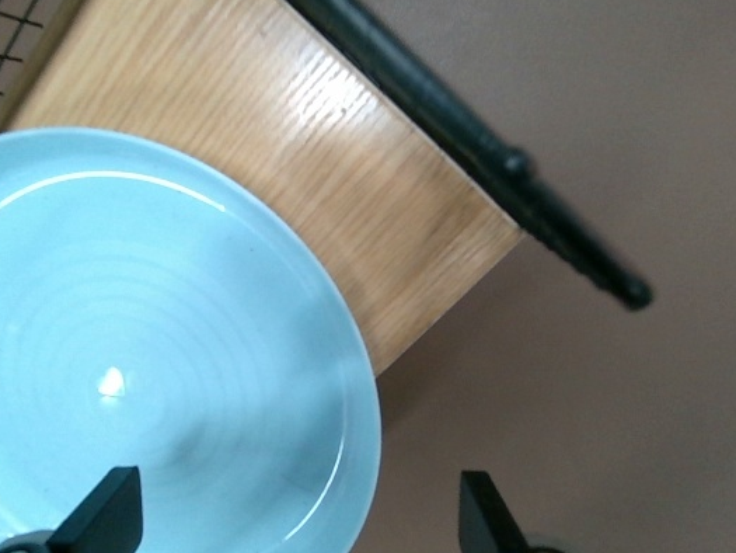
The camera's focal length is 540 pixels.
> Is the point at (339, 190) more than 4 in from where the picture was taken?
yes
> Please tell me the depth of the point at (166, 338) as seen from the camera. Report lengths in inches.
Estimated at 6.9 in.
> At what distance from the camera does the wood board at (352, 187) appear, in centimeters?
Estimated at 16.2 cm.
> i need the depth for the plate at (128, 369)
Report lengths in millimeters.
The camera is 181 mm from the plate at (128, 369).
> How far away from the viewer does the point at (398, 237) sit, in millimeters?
Approximately 164 mm.
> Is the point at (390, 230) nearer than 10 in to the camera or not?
yes
